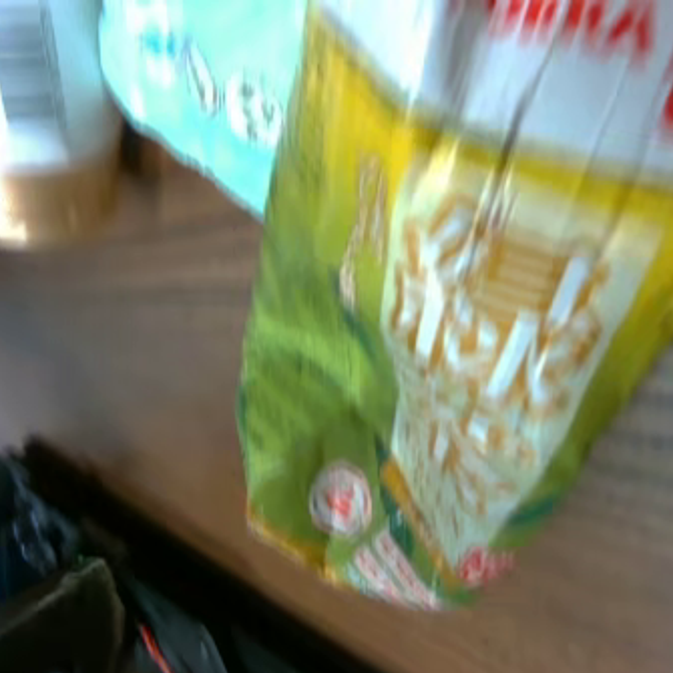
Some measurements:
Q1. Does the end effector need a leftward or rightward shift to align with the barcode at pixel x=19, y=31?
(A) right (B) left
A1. (B)

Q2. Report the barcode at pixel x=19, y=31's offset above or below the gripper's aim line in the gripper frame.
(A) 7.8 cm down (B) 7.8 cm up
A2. (B)

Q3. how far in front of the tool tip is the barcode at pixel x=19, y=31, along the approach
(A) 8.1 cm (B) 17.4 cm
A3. (A)

